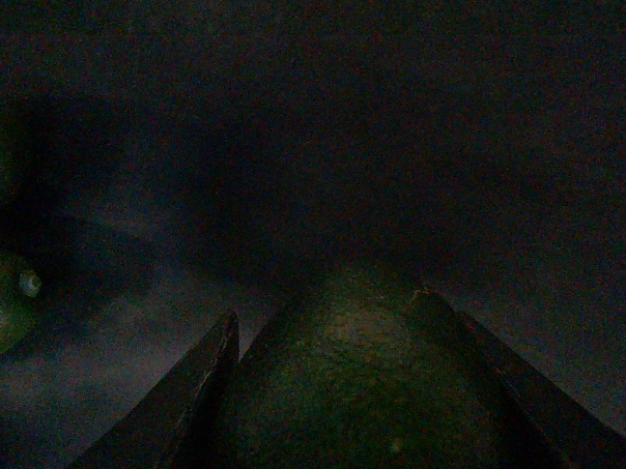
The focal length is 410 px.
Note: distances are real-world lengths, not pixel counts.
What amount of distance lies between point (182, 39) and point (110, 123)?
0.045 meters

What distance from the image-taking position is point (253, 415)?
6.7 centimetres

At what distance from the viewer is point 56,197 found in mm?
158

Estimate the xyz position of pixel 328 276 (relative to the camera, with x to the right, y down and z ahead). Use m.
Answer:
(0.003, 0.009, 0.089)

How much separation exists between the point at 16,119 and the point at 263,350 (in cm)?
13.9

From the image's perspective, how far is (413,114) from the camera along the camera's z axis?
0.520ft

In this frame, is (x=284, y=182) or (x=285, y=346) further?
(x=284, y=182)

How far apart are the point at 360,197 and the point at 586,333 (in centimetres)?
9.3

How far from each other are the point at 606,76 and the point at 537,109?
3.0 cm

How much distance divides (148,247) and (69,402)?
6.2 cm

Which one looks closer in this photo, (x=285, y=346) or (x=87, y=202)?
(x=285, y=346)

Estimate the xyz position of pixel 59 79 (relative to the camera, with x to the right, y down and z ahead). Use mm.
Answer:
(-102, -63, 164)

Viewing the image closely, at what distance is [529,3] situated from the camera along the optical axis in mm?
162

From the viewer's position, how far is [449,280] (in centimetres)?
15.0

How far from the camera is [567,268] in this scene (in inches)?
5.85

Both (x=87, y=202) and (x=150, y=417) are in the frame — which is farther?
(x=87, y=202)

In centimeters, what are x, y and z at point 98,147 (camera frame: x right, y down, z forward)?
(-8.4, -3.4, 16.0)

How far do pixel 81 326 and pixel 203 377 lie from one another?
0.104 m

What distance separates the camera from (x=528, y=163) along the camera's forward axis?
15.4 centimetres

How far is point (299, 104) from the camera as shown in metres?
0.161

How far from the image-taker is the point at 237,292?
15.2 cm
